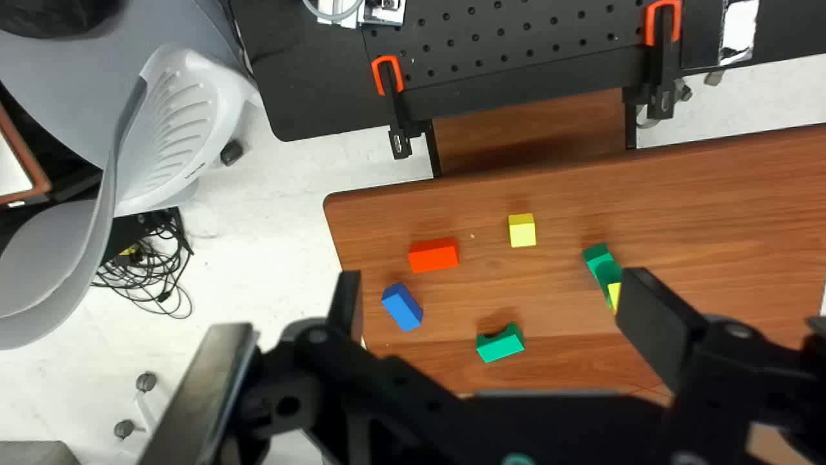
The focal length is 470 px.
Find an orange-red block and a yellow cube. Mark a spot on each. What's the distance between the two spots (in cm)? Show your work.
Orange-red block: at (434, 254), depth ≈ 60.9 cm
Yellow cube: at (520, 221), depth ≈ 58.4 cm
Offset in the image plane ≈ 11.2 cm
Depth offset = 60.9 - 58.4 = 2.5 cm
Distance = √(offset in the image plane² + depth offset²) = √(11.2² + 2.5²) = 11.5 cm
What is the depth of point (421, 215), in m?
0.618
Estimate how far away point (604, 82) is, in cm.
48.8
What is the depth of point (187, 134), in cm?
60.9
